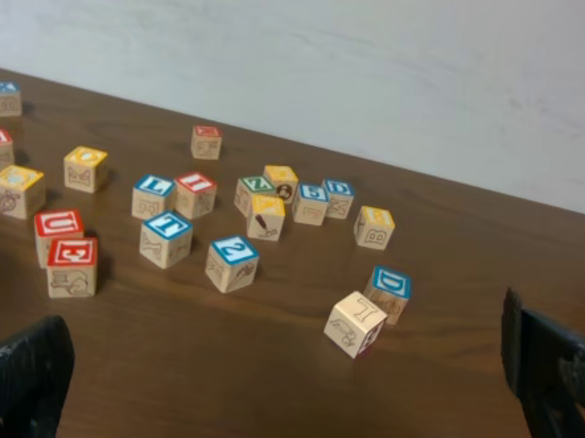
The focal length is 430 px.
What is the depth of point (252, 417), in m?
0.257
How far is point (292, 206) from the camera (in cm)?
46.0
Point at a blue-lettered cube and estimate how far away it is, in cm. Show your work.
Pixel: (165, 228)
Edges: (162, 267), (170, 212)
Span in pixels = sqrt((170 - 162)**2 + (267 - 212)**2) = 56 px
Physical span ~ 4.4 cm
Depth = focal length * physical span / span in pixels = 430 * 4.4 / 56 = 33.8 cm
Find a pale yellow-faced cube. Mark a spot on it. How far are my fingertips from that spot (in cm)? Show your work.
Where the fingertips would meet: pixel (282, 355), depth ~ 9.5 cm
Pale yellow-faced cube: pixel (16, 185), depth ~ 34.1 cm
Ahead = object depth - fingertip depth = 34.1 - 9.5 = 24.6 cm
Right of the fingertips ~ -21.4 cm
Down from the fingertips ~ -4.5 cm
Total distance = sqrt(ahead**2 + right**2 + down**2) = sqrt(24.6**2 + (-21.4)**2 + (-4.5)**2) = 32.9 cm
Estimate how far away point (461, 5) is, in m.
0.523
